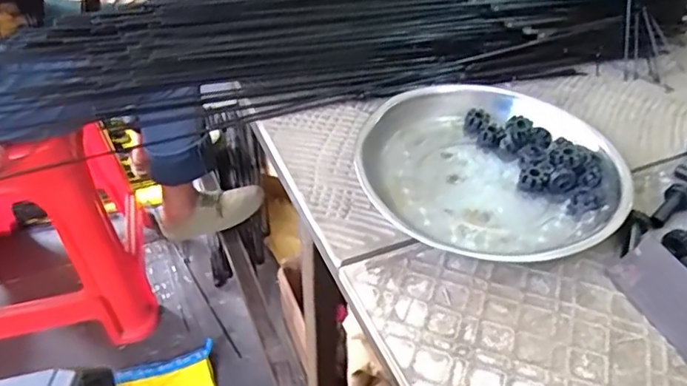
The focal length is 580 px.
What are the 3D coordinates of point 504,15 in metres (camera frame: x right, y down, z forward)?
(0.148, -0.164, 0.538)

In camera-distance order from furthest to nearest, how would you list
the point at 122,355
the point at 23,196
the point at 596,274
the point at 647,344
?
the point at 23,196 → the point at 122,355 → the point at 596,274 → the point at 647,344

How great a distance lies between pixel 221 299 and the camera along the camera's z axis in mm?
1318

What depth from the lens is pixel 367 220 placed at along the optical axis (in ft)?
1.321

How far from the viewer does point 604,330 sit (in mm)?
340

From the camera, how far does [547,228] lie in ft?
1.323

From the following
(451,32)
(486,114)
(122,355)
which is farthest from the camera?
(122,355)

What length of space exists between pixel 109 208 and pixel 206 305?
0.441 m

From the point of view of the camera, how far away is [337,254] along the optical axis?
1.247ft

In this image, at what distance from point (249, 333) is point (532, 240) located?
37.98 inches

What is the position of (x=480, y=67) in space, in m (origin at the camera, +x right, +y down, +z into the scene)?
(0.127, -0.116, 0.540)

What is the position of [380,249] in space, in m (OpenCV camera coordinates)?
(0.025, 0.037, 0.383)

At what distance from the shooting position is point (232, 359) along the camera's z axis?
1.240 meters

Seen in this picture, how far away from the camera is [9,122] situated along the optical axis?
943 mm

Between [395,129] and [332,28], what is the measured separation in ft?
0.436

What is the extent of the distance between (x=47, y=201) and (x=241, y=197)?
52.9cm

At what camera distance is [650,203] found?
427 millimetres

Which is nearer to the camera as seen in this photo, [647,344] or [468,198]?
[647,344]

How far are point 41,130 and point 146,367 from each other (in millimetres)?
510

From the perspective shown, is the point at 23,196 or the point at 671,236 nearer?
the point at 671,236

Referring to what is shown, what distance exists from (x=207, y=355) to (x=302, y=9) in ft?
2.796

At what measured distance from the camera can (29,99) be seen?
0.916 m

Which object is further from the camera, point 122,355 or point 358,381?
point 122,355
